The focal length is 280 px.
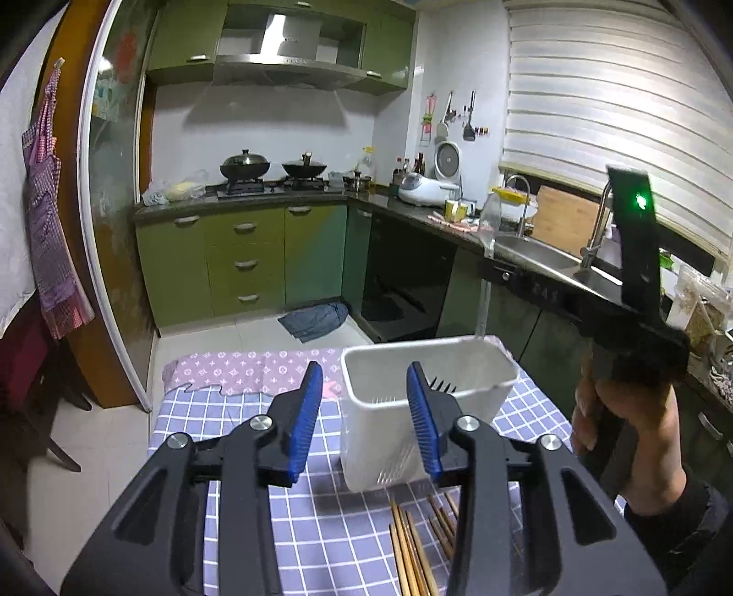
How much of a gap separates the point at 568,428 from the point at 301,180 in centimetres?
182.6

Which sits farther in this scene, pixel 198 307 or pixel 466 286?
pixel 198 307

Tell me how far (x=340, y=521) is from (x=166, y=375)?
15.29 inches

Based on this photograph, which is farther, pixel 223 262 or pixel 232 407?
pixel 223 262

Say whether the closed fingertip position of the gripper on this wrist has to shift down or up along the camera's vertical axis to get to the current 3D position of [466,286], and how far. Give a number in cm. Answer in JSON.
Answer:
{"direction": "up", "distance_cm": 8.9}

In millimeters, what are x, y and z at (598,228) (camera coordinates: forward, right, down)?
(811, 945, -292)

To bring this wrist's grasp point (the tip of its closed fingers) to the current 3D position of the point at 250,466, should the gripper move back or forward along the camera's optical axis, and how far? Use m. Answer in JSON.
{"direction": "back", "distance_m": 0.069}

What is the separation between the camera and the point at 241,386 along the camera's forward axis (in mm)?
367

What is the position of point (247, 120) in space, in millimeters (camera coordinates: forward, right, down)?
(1539, -801, -1250)

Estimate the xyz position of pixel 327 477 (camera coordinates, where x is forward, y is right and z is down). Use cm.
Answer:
(26.3, -3.9, 19.2)

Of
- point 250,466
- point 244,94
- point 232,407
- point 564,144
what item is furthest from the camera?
point 244,94

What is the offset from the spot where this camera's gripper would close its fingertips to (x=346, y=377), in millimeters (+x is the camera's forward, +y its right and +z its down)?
(63, -12, 19)

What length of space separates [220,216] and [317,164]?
70.9 cm

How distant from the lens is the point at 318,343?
1656 mm

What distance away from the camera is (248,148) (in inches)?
64.85

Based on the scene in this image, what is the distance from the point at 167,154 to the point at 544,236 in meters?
2.280

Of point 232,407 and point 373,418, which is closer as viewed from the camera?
point 373,418

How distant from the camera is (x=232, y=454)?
64mm

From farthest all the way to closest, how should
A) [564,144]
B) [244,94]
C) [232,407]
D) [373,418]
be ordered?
[244,94] → [564,144] → [232,407] → [373,418]

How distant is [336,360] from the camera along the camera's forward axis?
17.36 inches

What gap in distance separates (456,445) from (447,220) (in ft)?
3.874

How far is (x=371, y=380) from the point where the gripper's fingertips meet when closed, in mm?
108

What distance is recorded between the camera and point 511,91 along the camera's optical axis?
1.117m

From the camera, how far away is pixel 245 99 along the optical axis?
4.753ft

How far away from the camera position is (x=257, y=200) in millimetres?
1387

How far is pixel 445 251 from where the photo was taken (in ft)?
3.487

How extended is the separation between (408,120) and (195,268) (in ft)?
5.578
